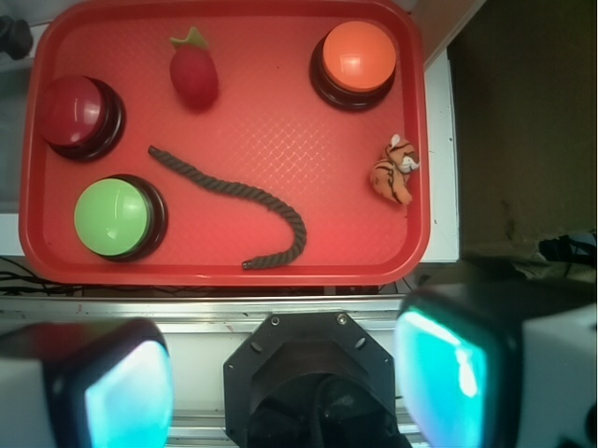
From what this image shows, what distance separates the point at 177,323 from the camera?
28.7 centimetres

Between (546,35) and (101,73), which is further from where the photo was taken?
(101,73)

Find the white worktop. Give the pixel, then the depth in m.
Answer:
(440, 188), 0.303 m

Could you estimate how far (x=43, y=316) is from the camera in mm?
287

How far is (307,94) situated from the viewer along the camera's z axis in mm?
304

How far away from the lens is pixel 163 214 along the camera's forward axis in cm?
28.4

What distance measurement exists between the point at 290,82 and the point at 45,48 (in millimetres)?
259

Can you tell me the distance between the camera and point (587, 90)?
0.650ft

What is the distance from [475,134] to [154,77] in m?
0.33

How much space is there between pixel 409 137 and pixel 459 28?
10.0 cm

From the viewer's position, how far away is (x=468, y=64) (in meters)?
0.30

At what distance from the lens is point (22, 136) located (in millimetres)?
297

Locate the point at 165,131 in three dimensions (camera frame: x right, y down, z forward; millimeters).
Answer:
(-116, -96, 299)

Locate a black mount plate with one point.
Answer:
[312,368]

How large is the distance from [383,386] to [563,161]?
24.2 cm

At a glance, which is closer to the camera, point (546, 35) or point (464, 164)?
point (546, 35)

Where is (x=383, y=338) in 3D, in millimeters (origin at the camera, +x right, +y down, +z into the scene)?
(94, 104, 288)

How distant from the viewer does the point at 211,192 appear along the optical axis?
29.6cm
